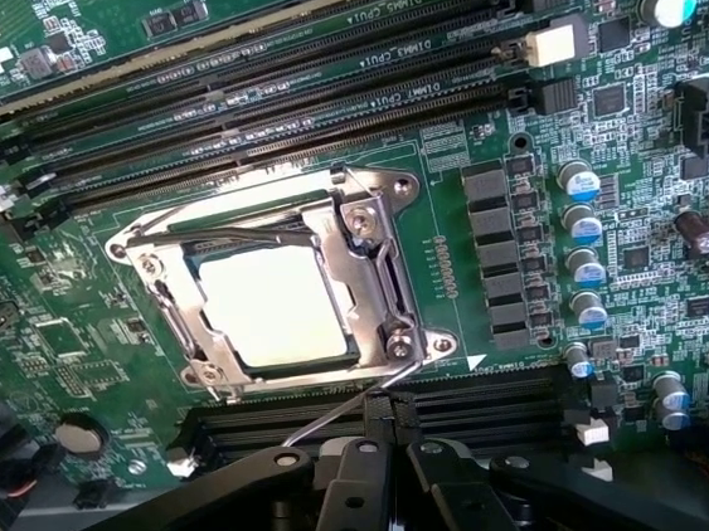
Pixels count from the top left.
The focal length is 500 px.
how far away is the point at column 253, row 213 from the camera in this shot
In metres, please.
0.145 metres.
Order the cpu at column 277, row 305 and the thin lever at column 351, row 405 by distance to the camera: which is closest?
The cpu.
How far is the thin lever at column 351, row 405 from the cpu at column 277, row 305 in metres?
0.050 metres.
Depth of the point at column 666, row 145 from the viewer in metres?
0.123 metres.
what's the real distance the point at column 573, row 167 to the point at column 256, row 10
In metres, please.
0.088 metres.
